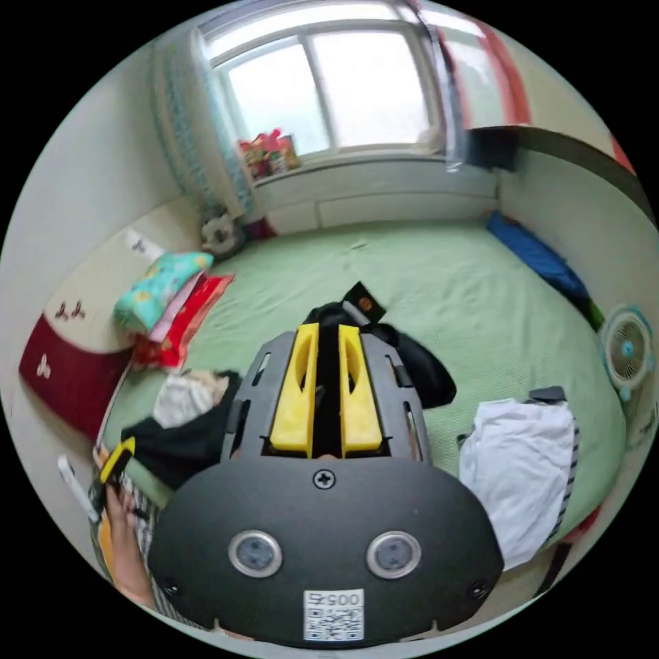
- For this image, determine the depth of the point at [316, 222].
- About 1246 mm.
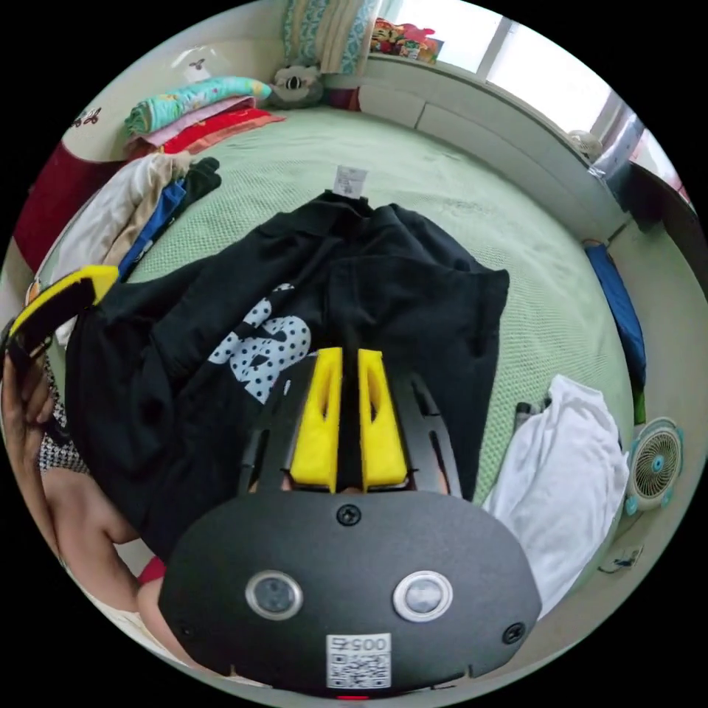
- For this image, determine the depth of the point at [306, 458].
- About 65 mm.
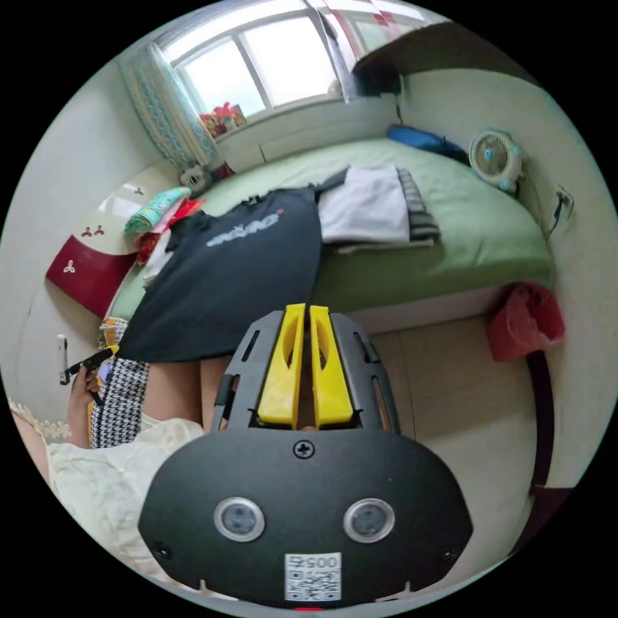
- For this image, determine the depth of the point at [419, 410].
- About 582 mm.
